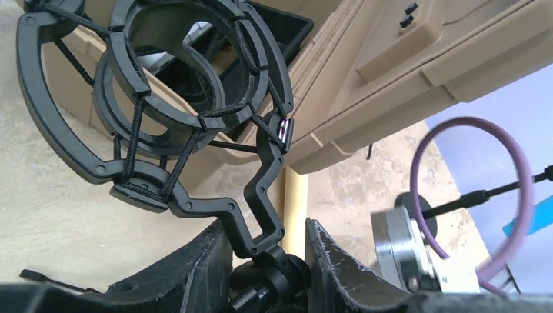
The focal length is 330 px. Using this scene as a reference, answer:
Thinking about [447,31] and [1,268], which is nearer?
[447,31]

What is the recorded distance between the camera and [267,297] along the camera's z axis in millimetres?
115

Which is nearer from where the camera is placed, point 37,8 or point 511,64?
point 37,8

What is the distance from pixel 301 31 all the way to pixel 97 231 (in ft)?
1.233

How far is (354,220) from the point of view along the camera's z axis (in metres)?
0.564

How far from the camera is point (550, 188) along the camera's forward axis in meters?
0.642

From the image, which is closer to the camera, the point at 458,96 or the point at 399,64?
the point at 458,96

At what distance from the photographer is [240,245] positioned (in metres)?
0.120

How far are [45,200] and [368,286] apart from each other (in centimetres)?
38.5

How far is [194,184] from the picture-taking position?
0.394m

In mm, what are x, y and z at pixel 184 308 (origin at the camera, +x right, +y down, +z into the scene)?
(-20, 33, 72)

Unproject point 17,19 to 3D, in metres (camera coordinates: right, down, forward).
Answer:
(-0.319, -0.168, 0.421)

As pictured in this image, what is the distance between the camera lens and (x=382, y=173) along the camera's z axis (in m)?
0.657

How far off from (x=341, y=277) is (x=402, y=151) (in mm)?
698

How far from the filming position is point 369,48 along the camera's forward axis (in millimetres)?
365

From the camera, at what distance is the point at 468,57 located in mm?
156

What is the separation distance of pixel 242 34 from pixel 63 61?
0.921 feet

